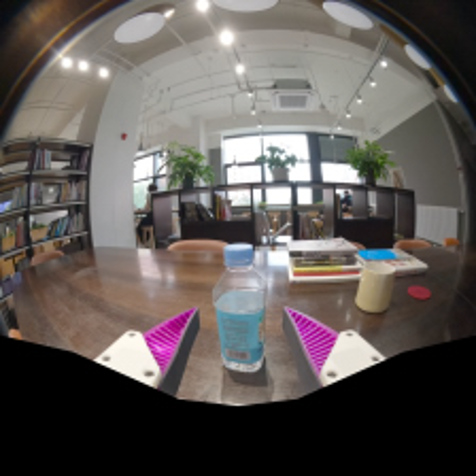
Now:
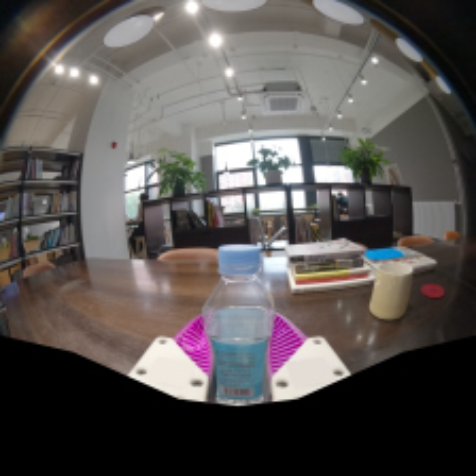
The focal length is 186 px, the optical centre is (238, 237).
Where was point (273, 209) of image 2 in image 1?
[279, 204]
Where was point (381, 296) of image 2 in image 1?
[365, 291]
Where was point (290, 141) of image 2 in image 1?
[298, 137]
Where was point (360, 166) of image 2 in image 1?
[364, 168]
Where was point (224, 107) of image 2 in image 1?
[234, 101]
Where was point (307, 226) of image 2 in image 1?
[310, 223]
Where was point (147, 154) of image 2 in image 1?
[156, 145]
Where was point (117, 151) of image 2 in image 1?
[127, 143]
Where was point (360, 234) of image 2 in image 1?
[361, 234]
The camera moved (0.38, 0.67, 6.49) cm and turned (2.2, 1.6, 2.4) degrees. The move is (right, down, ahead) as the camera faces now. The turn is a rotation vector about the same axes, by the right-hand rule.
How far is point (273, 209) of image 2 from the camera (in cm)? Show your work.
Same point in image 1: (279, 204)
Lens distortion: small
Without the rotation = (279, 204) rotated by (-2.2, -1.6, -2.4) degrees = (272, 210)
Disparity in x = 272 - 273 = -1 px, too small to triangulate
Depth ≈ 574.6 cm
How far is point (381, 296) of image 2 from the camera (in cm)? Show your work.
Same point in image 1: (365, 291)
Lens distortion: too large to triangulate
Depth ≈ 24.1 cm
